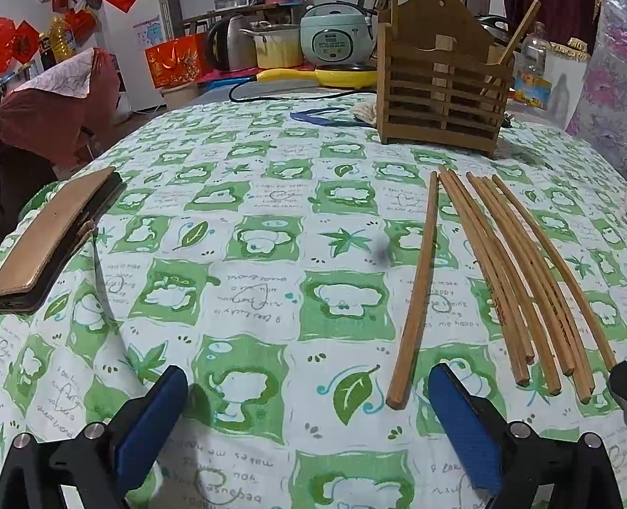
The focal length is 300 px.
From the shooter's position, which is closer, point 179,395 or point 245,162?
point 179,395

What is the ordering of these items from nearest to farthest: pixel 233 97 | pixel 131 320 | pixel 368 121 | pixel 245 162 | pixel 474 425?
pixel 474 425, pixel 131 320, pixel 245 162, pixel 368 121, pixel 233 97

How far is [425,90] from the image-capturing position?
26.4 cm

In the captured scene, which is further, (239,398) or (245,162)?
(245,162)

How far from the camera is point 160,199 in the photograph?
0.747 feet

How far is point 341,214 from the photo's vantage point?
0.200m

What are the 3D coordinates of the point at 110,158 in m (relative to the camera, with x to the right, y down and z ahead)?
(-0.288, -0.146, 0.341)

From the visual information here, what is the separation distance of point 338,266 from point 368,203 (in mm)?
70

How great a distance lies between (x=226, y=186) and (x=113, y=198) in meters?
0.120

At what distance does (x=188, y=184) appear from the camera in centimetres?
24.4

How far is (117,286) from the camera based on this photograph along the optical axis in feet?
0.505

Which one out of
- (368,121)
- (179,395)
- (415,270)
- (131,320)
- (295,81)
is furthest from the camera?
(295,81)

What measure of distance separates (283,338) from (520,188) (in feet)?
0.894

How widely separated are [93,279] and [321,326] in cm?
13.7

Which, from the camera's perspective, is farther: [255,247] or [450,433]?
[255,247]

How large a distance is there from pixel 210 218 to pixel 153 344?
4.00 inches

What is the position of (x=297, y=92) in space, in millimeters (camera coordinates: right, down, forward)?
(-30, -325, 535)

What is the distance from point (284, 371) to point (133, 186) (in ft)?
0.808

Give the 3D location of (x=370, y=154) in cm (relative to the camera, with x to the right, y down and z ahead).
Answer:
(5.6, -9.8, 27.8)

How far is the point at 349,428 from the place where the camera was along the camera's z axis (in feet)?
0.319

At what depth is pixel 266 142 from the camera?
305mm

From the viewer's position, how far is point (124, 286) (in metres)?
0.154

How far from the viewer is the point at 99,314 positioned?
0.399 feet
